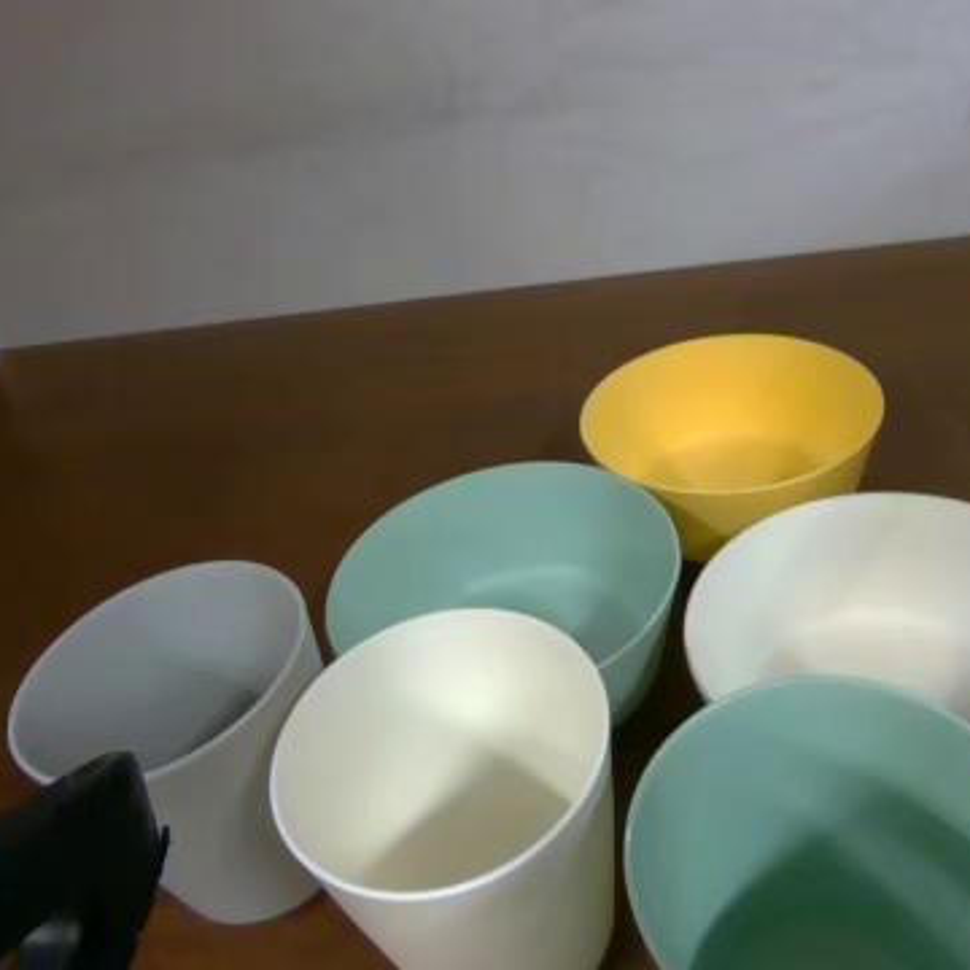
Input: Which gripper side, right or left, should face the teal cup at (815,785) for a sideways push, as the camera sees it?
Output: Right
Input: Would the NumPy slice img[:, :img.shape[1] // 2] include the teal cup?
Output: No
